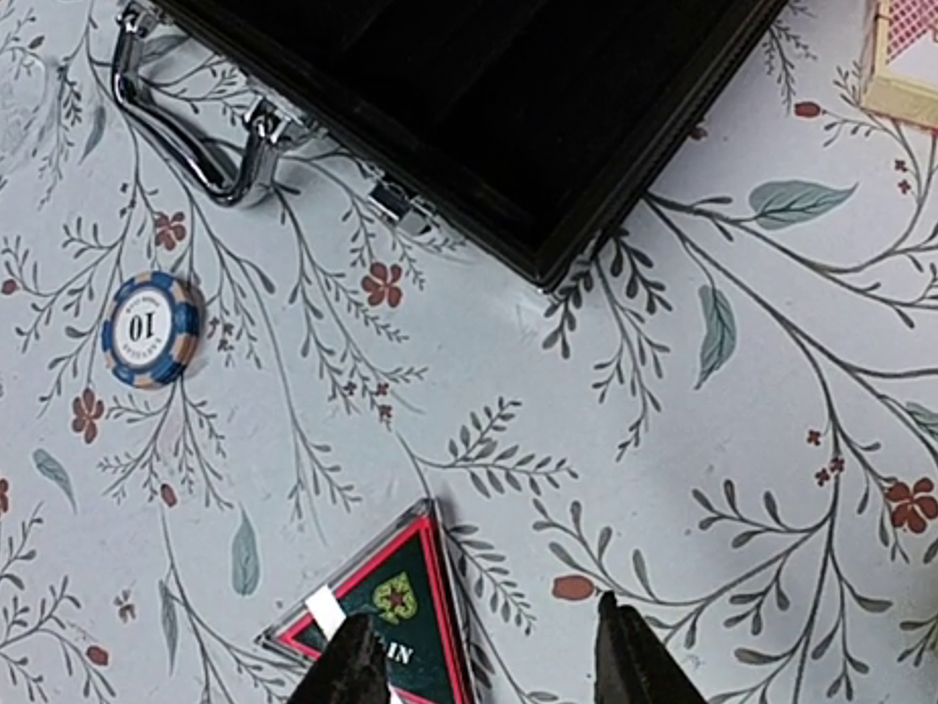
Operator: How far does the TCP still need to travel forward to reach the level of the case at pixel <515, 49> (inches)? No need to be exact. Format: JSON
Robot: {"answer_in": 6}
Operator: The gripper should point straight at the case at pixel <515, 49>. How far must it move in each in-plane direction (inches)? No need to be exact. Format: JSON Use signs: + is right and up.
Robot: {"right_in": 0, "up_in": 3}
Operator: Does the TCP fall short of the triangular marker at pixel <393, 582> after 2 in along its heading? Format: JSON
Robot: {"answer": true}
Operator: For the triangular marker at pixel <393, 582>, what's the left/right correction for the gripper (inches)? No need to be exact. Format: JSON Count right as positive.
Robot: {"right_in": -1}
